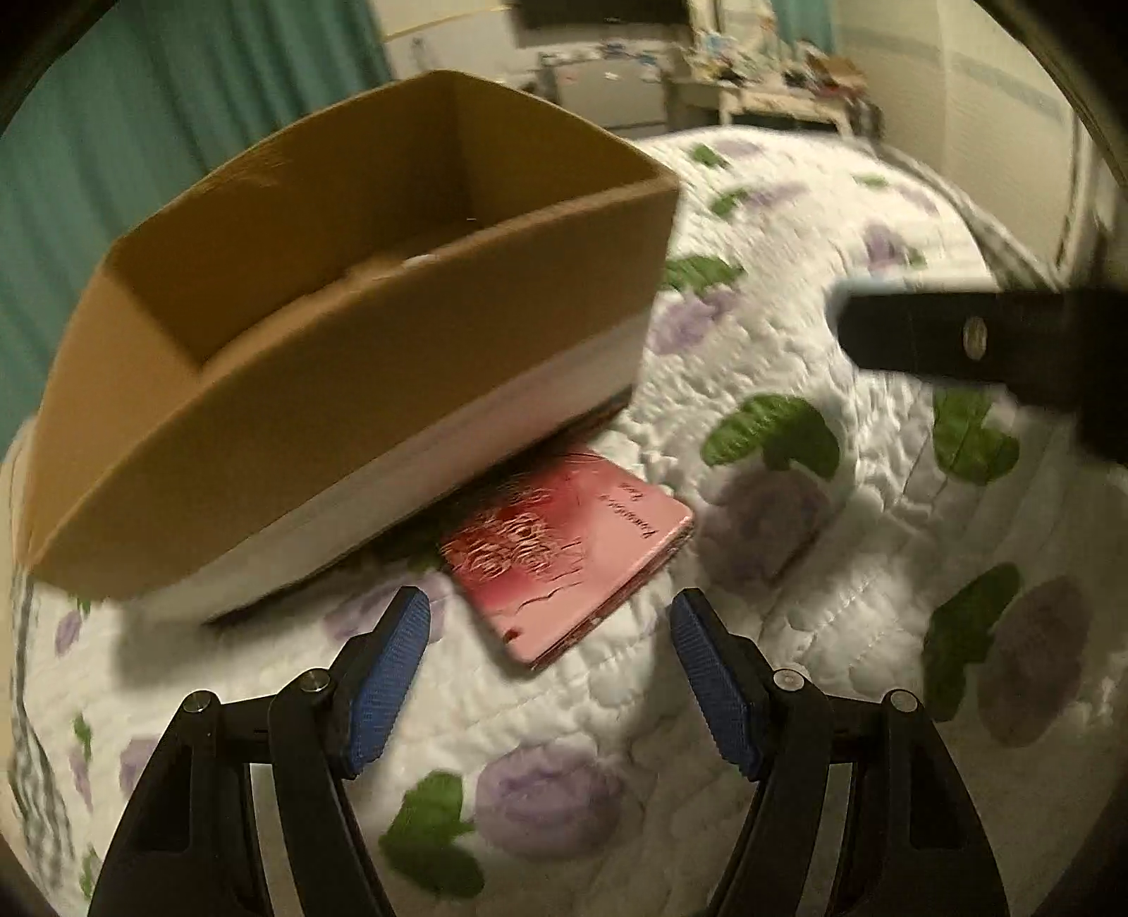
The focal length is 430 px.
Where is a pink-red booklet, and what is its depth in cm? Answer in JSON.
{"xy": [565, 558], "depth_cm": 12.5}
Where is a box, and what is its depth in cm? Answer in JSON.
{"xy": [339, 394], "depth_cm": 8.4}
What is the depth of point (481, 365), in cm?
10.1
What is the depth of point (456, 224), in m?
0.233
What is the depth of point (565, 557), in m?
0.125
